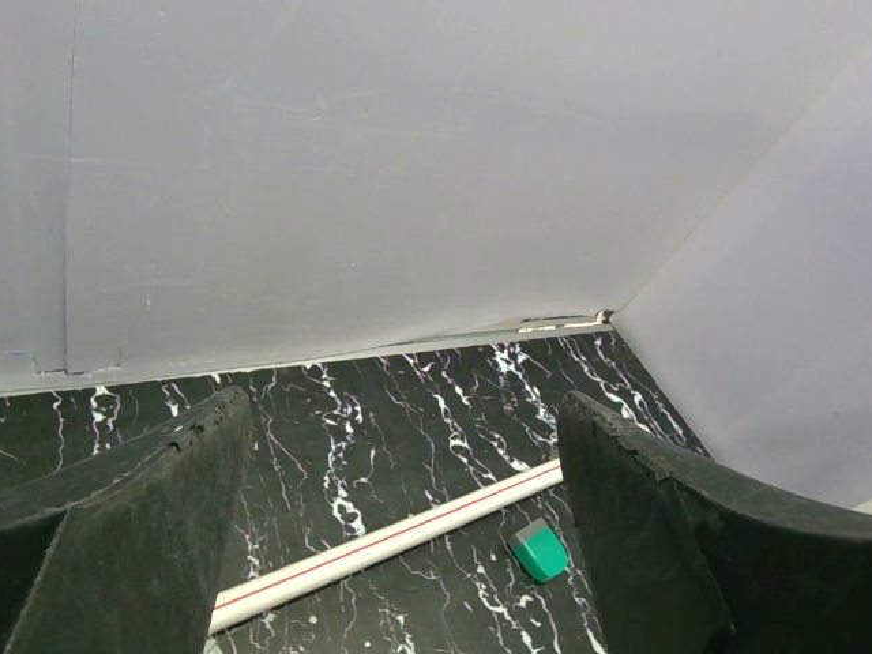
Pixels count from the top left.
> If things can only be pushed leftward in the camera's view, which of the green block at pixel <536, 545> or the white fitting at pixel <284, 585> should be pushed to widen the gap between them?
The white fitting
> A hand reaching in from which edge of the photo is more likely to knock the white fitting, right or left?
Left
